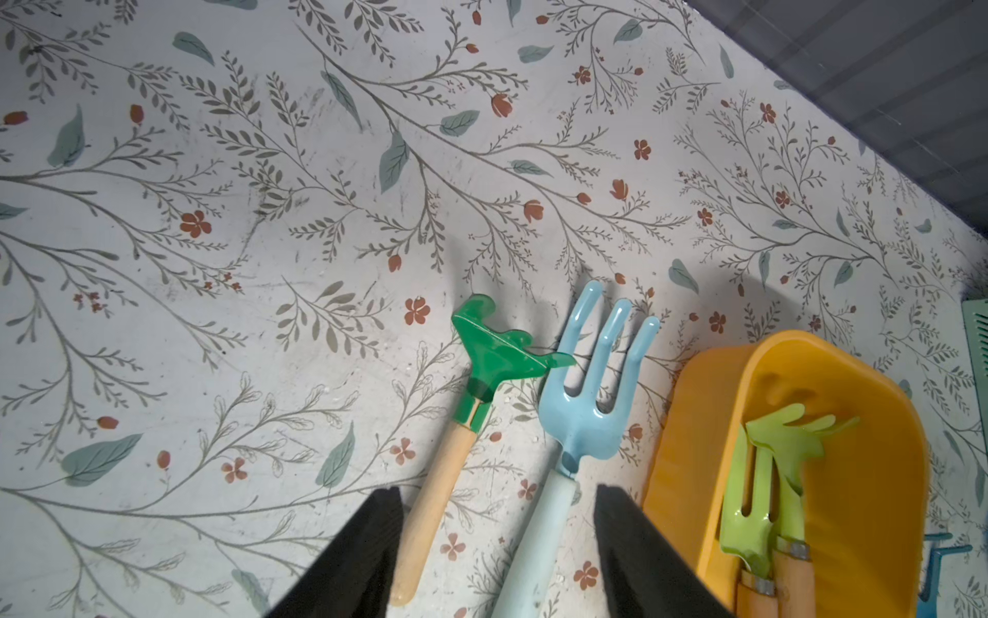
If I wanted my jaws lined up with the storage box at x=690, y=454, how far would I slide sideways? right by 12.3cm
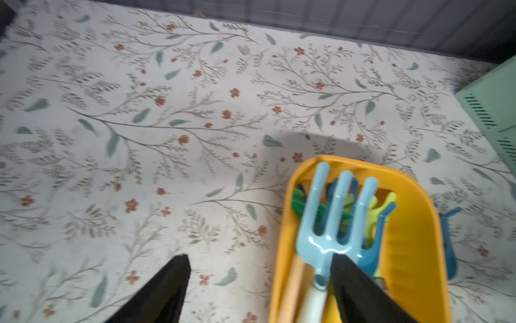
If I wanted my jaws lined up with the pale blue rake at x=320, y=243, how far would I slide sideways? right by 6.7cm
